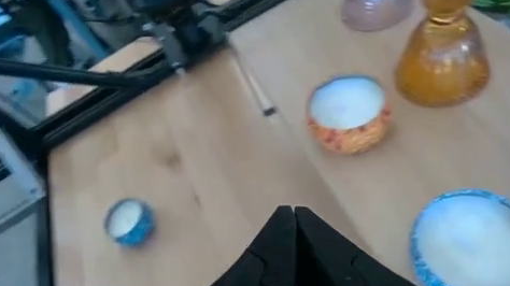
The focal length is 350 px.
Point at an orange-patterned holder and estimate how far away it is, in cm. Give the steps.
Location: (349, 111)
Endpoints: (307, 115), (391, 115)
Size in the image = 391 - 307 = 84 px
Actual size ≈ 5.9 cm
Depth = focal length * actual size / size in the image = 350 * 5.9 / 84 = 24.6 cm
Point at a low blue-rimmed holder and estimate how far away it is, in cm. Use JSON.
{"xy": [459, 249], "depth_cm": 18.5}
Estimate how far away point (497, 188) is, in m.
0.222
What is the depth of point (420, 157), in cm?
25.1
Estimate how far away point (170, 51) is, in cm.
65.5
